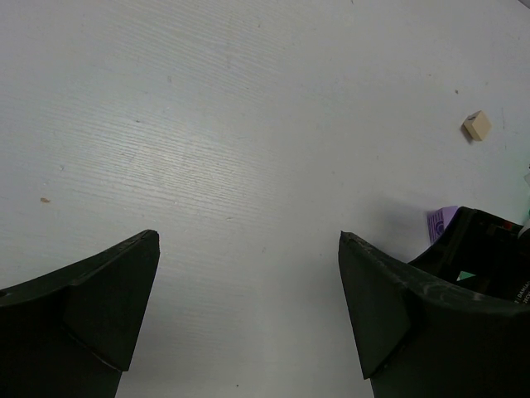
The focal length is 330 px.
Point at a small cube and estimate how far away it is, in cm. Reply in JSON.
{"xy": [477, 123], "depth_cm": 45.3}
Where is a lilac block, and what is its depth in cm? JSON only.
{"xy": [439, 219], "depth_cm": 41.0}
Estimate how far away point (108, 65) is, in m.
0.288
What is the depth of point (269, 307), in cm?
33.1
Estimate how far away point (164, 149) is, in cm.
30.2
